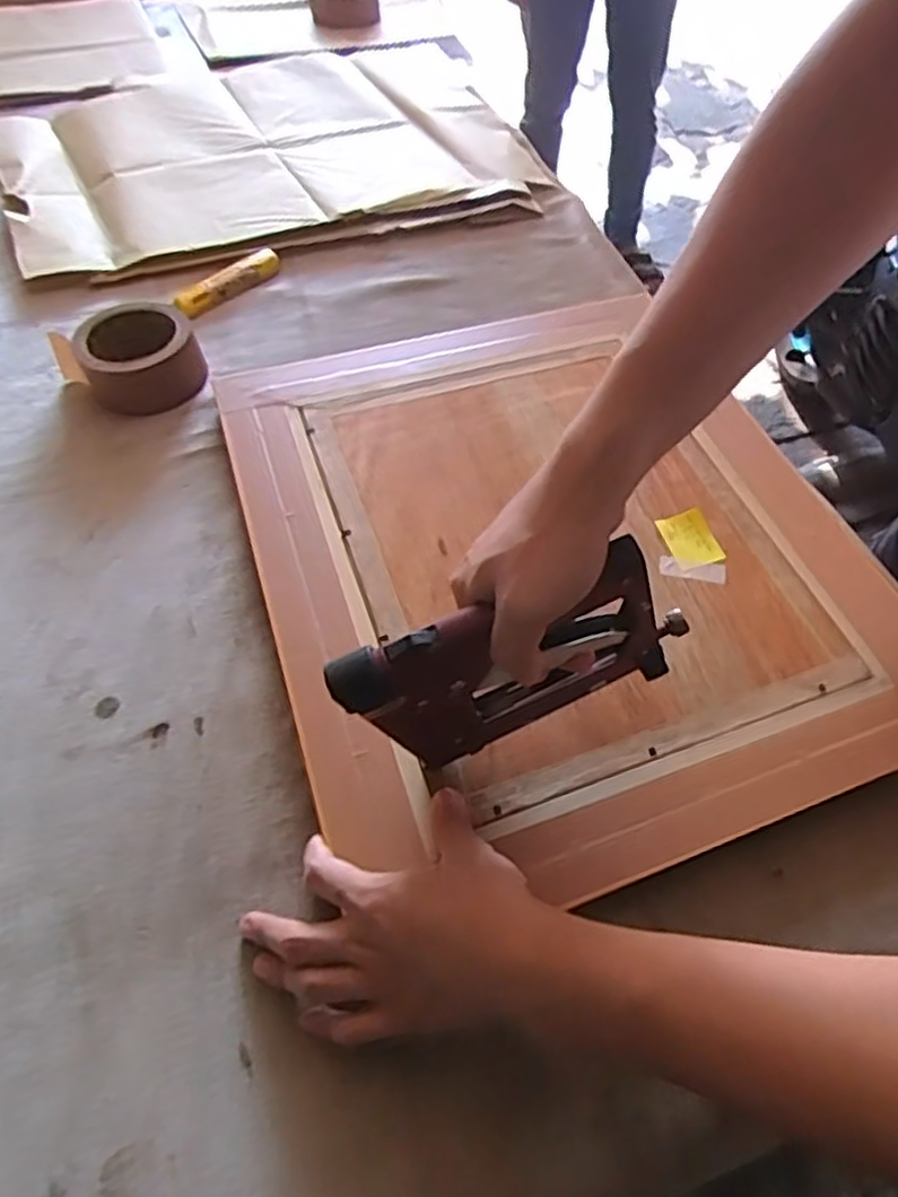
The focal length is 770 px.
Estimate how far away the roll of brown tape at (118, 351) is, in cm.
68.4
